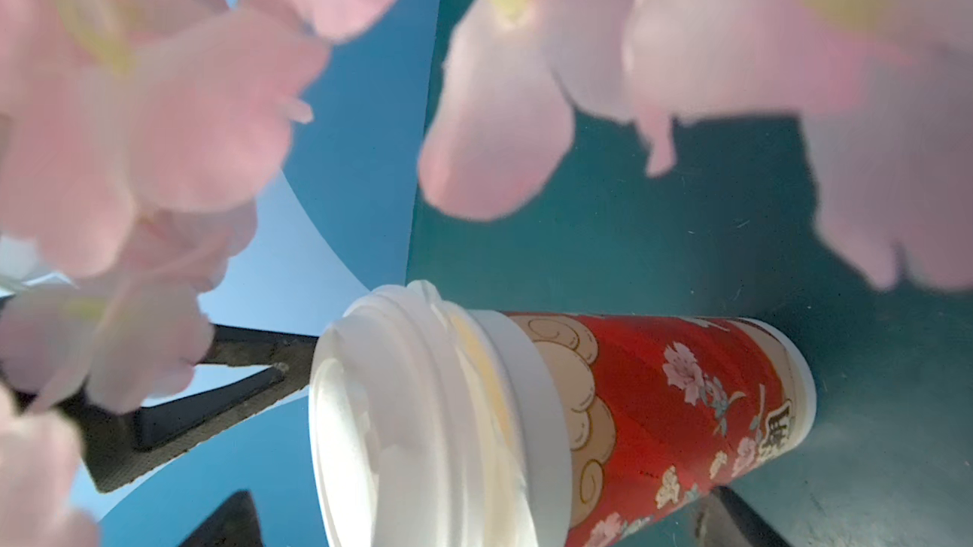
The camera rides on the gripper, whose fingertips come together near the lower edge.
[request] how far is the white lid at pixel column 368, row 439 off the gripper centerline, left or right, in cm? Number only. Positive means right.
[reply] -2.5
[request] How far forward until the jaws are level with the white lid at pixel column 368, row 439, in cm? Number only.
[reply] 3.1
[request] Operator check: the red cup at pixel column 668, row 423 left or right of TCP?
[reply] right
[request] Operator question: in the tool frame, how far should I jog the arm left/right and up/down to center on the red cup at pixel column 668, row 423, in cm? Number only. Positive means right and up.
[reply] [6.5, -3.1]
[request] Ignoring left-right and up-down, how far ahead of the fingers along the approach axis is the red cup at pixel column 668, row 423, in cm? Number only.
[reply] 6.1
